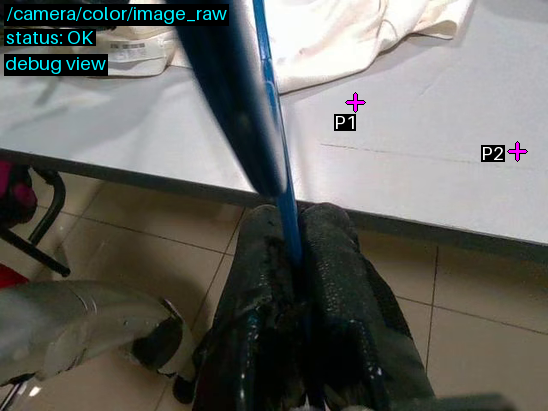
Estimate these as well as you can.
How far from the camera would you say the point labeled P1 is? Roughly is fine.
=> Around 21 cm
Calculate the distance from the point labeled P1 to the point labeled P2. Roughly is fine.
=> Around 9 cm
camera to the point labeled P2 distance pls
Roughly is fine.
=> Around 18 cm
